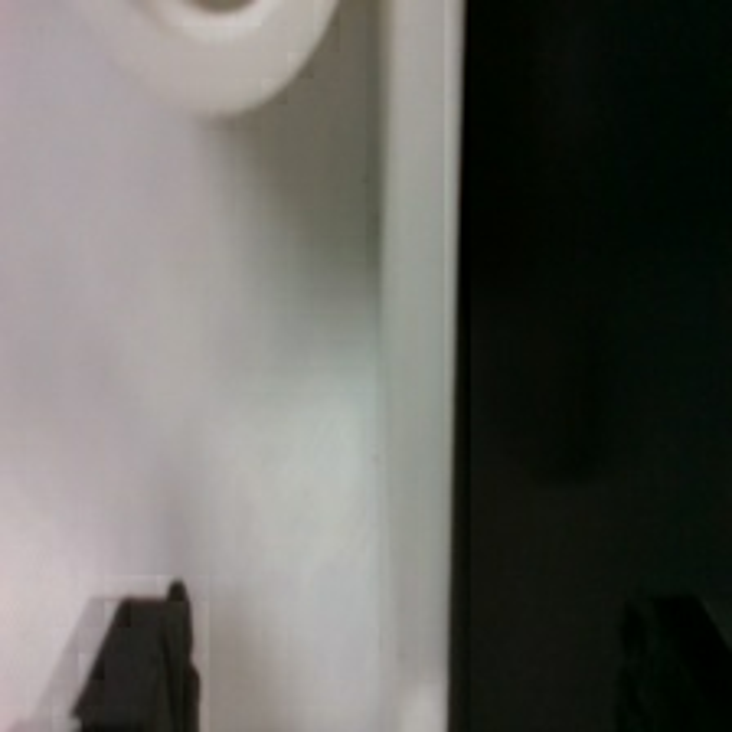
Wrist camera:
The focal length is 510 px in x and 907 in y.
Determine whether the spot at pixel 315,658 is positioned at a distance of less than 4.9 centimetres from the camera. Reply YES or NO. NO.
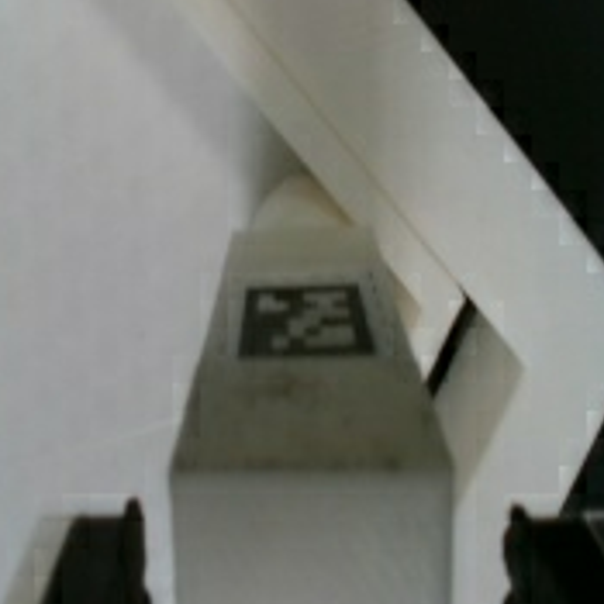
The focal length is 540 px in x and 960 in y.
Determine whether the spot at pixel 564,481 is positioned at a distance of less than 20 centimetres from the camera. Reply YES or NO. YES.
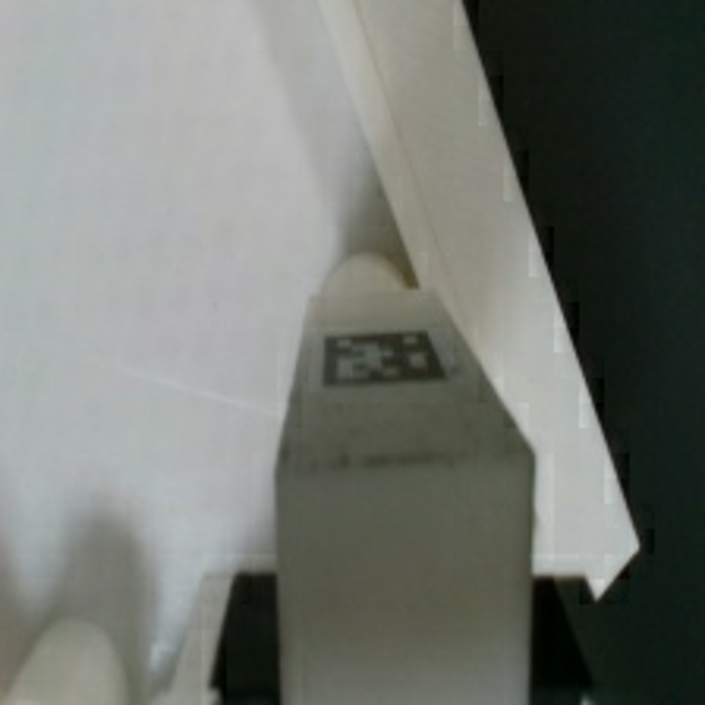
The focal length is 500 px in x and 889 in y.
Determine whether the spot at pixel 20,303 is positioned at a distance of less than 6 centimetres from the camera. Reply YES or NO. NO.
